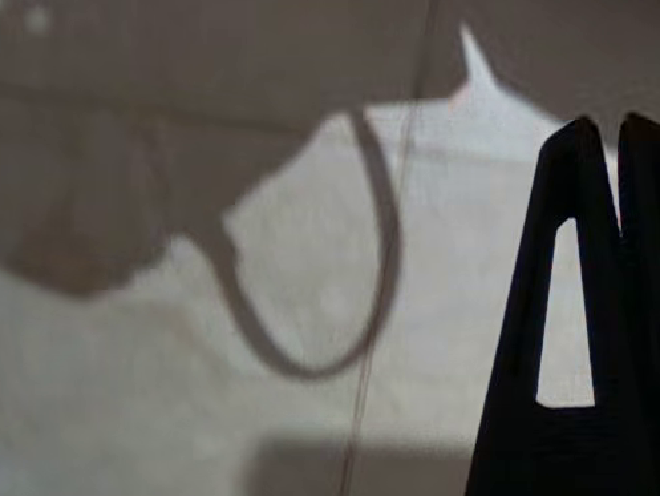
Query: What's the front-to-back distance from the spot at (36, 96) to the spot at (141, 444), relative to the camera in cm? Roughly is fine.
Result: Around 6 cm, I think.
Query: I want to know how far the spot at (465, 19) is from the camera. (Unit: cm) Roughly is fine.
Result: I'd estimate 30 cm.
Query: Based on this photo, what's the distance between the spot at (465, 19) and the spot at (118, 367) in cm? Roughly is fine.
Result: 19 cm or so.
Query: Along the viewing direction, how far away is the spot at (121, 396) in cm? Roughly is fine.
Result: Around 37 cm.
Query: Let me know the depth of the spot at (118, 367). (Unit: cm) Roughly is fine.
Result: The spot at (118, 367) sits about 37 cm away.
